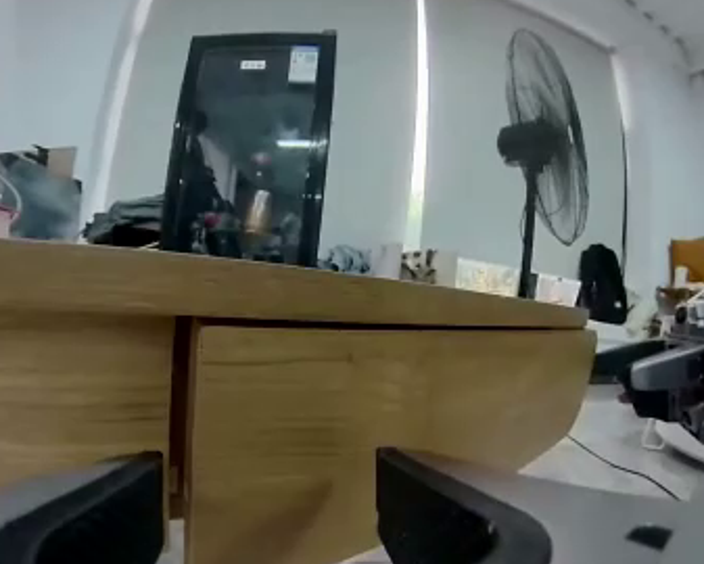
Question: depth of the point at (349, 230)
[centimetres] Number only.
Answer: 175.5

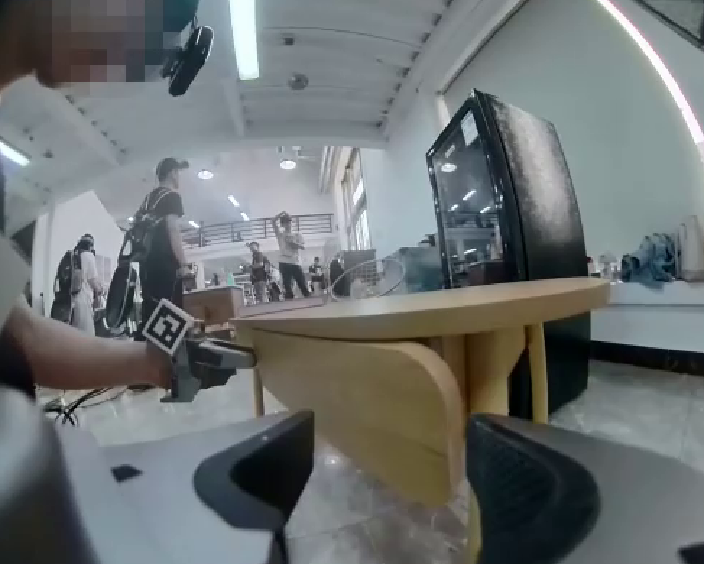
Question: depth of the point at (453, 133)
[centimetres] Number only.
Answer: 65.4

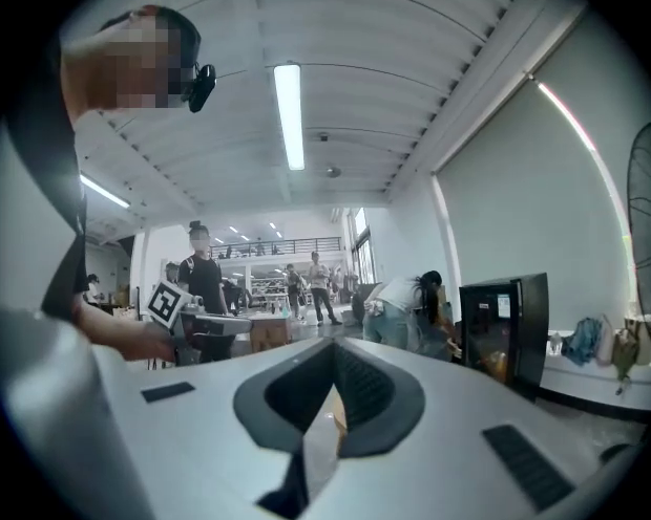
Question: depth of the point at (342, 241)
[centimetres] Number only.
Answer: 506.2

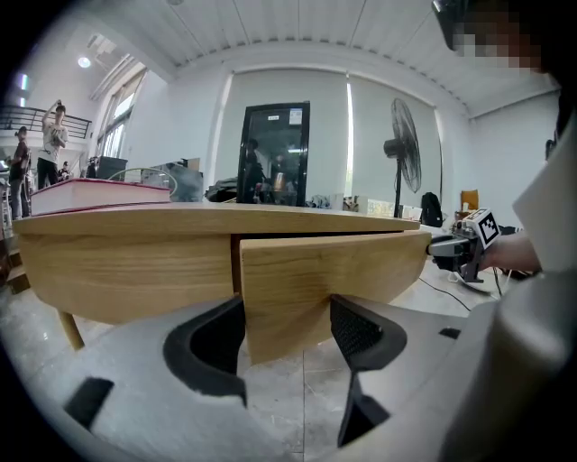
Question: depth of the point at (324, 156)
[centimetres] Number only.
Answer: 157.5

